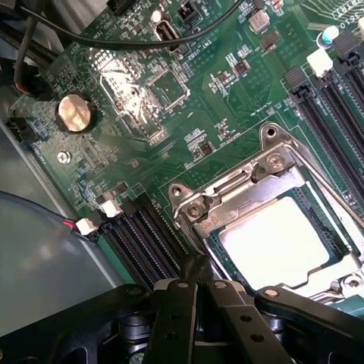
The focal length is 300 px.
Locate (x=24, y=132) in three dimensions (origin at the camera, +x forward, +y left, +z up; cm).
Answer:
(16.9, 9.1, 2.9)

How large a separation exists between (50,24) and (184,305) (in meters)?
0.122

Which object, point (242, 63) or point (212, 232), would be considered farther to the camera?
point (212, 232)

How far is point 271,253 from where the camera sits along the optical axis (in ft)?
0.490

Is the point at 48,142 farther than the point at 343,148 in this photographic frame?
Yes

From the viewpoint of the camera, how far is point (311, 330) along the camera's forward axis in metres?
0.089

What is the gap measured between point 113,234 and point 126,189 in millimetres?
28

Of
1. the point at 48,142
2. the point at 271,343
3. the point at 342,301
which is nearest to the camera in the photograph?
the point at 271,343

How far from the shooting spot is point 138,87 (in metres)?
0.154

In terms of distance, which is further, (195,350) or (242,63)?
(242,63)

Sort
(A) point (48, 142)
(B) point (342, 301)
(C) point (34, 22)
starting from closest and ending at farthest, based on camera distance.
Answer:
(C) point (34, 22) → (B) point (342, 301) → (A) point (48, 142)

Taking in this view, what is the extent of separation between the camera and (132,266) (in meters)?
0.176

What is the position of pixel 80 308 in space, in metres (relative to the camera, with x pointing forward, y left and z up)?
(0.094, 0.033, -0.041)

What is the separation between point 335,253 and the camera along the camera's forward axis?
0.473 ft

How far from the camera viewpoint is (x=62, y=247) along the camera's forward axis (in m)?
0.162

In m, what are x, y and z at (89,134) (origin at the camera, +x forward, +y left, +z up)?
(0.167, 0.052, 0.027)

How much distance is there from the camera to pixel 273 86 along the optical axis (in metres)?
0.139

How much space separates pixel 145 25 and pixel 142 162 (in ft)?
0.225

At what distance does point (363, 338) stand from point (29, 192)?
0.530 feet

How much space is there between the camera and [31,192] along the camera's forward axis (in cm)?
16.5

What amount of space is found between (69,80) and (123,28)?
0.136 ft

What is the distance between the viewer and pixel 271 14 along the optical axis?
13.2cm

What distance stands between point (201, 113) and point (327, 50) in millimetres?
59
